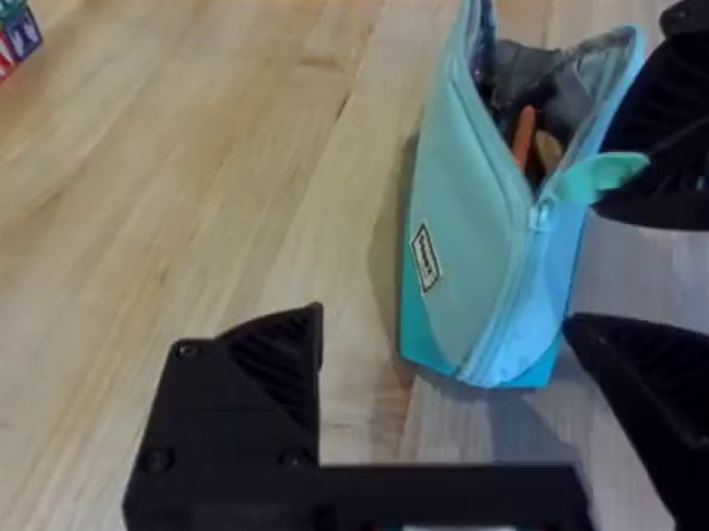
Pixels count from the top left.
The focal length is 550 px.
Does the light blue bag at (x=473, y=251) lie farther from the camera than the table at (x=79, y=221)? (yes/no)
no
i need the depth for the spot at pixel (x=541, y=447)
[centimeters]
Around 27 centimeters.
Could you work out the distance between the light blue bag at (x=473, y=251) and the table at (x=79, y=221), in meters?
It's about 0.22 meters.
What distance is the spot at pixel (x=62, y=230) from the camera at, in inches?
Roughly 12 inches from the viewpoint.
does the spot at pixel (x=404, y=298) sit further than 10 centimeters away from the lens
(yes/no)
yes
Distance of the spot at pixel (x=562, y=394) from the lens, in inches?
I'd estimate 11 inches.
